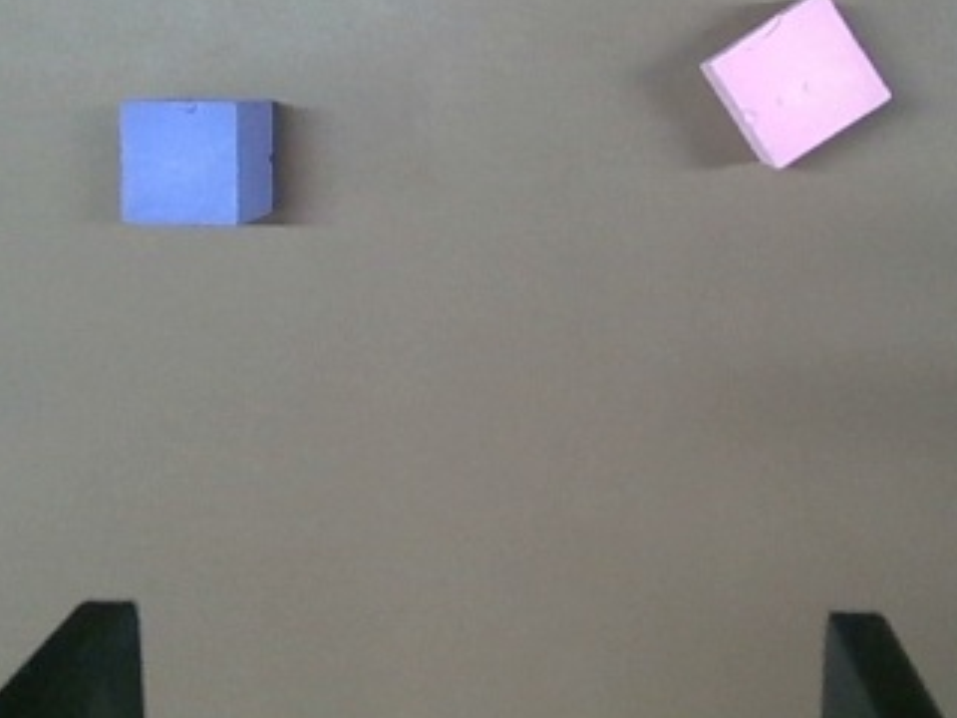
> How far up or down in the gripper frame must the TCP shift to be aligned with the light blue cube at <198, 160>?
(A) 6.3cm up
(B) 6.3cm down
A
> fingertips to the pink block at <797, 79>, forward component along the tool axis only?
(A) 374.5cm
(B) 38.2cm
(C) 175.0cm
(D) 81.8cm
B
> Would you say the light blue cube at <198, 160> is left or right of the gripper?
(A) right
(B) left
B
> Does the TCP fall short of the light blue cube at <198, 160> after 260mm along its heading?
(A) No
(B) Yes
B
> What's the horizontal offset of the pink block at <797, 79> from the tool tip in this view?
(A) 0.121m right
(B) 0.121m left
A
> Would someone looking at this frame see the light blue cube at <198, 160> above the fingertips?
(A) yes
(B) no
A
